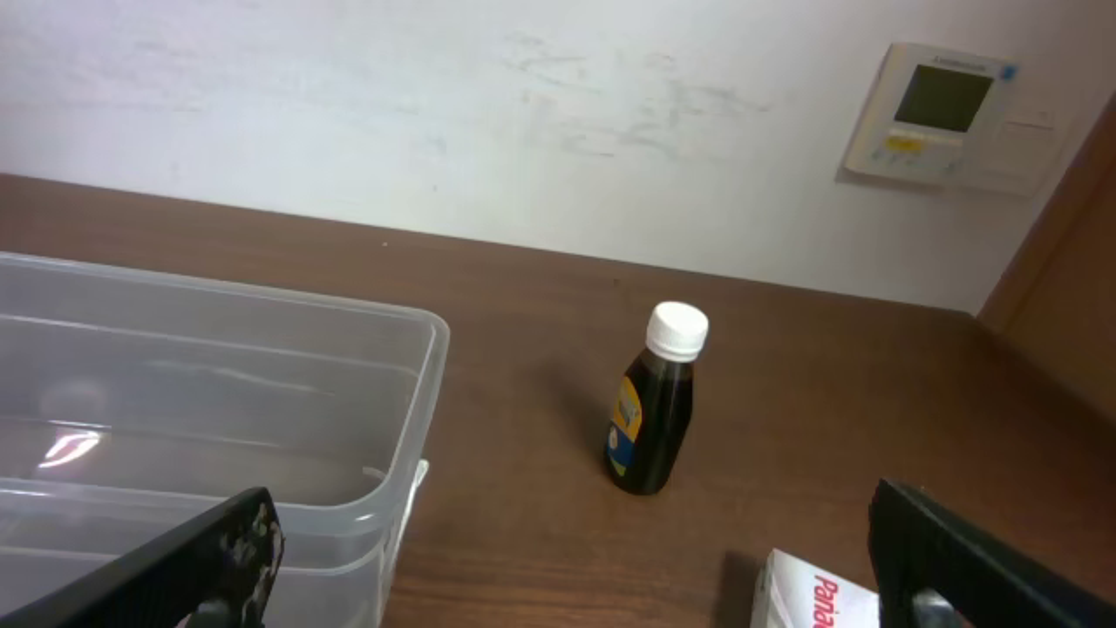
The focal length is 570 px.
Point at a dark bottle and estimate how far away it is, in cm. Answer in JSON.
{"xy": [649, 426], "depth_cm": 31.3}
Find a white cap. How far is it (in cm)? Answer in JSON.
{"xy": [680, 323], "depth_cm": 29.4}
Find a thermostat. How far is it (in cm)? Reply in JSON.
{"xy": [932, 119], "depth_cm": 58.9}
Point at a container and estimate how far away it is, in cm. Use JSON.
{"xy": [196, 389], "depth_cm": 29.6}
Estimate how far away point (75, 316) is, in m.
0.273
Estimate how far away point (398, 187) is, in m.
0.603
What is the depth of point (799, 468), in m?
0.386
